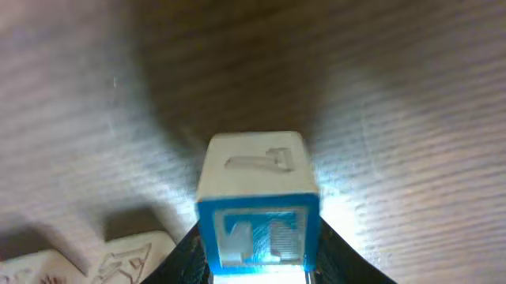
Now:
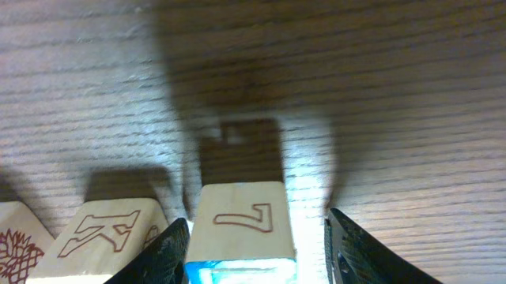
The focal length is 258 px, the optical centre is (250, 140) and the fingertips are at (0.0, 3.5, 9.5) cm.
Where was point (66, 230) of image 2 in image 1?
[92, 269]
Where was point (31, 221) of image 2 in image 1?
[64, 264]
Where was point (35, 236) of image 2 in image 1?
[70, 277]
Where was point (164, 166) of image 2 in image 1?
[167, 201]
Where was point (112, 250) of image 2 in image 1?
[130, 283]
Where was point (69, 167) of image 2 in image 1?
[87, 214]
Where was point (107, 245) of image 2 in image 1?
[125, 279]
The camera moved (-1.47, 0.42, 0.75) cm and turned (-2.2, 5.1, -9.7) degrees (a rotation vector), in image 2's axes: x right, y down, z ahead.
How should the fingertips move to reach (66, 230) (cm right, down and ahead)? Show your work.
In image 1: (92, 269)
Lens distortion: small
Without the rotation = (92, 269) rotated by (2.2, -5.1, 9.7) degrees = (41, 233)
Disparity in x = 41 - 66 = -25 px
Pixels from centre = 41 - 250 = -209 px
Depth = (focal length * move right - pixels from centre * move ahead) / disparity = (258 * (-1.47) - (-209) * 0.75) / (-25) = (-379.26 - (-156.75)) / (-25) = -222.51 / (-25) = 8.9 cm
Right of the camera = (x - centre x) * depth / focal length = (66 - 250) * 8.9 / 258 = -6.3 cm
Down from the camera = (y - centre y) * depth / focal length = (230 - 140) * 8.9 / 258 = 3.1 cm
From the fingertips = (right, down, depth) - fingertips = (-6.3, 3.1, 8.9) - (0.0, 3.5, 9.5) = (-6.3, -0.4, -0.6) cm
Between the fingers? no
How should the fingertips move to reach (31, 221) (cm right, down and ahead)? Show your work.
In image 1: (64, 264)
Lens distortion: small
Without the rotation = (64, 264) rotated by (2.2, -5.1, 9.7) degrees = (11, 224)
Disparity in x = 11 - 31 = -20 px
Pixels from centre = 11 - 250 = -239 px
Depth = (focal length * move right - pixels from centre * move ahead) / disparity = (258 * (-1.47) - (-239) * 0.75) / (-20) = (-379.26 - (-179.25)) / (-20) = -200.01 / (-20) = 10.0 cm
Right of the camera = (x - centre x) * depth / focal length = (31 - 250) * 10.0 / 258 = -8.5 cm
Down from the camera = (y - centre y) * depth / focal length = (221 - 140) * 10.0 / 258 = 3.1 cm
From the fingertips = (right, down, depth) - fingertips = (-8.5, 3.1, 10.0) - (0.0, 3.5, 9.5) = (-8.5, -0.4, 0.5) cm
Between the fingers? no
